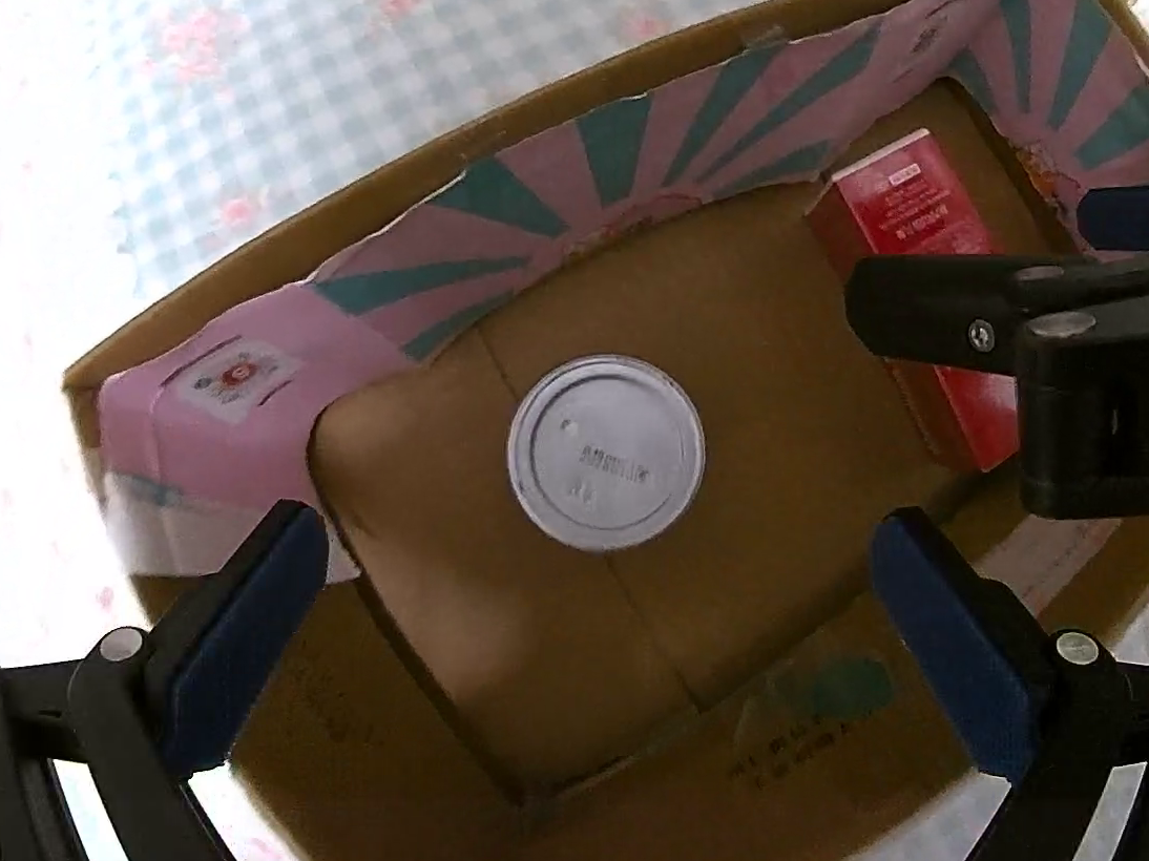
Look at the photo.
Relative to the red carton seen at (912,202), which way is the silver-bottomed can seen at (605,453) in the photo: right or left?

left

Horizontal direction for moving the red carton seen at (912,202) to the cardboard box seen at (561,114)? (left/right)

left

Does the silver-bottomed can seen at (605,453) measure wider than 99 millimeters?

no

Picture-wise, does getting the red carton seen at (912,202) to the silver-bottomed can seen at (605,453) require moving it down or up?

down

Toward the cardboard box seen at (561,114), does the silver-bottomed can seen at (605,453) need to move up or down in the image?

up

